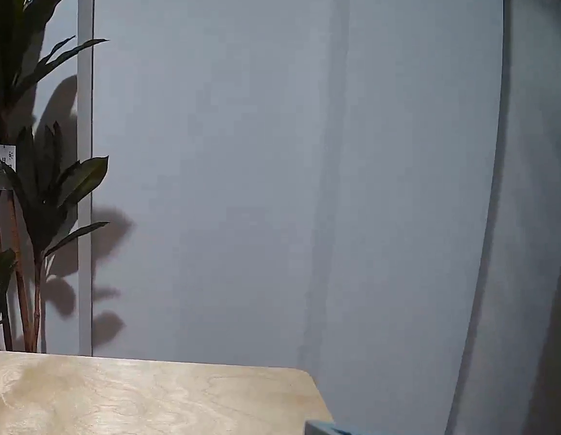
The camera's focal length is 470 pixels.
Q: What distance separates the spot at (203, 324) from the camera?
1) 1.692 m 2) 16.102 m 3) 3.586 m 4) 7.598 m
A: 1
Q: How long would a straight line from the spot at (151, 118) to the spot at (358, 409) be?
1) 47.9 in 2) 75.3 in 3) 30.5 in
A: 1
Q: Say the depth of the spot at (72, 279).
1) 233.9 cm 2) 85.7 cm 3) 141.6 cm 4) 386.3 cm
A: 3
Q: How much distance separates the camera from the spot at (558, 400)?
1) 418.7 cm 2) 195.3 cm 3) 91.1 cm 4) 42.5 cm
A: 2
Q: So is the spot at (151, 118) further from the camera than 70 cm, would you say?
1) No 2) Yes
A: 2
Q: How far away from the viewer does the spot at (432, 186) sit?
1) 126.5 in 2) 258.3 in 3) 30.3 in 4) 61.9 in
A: 4
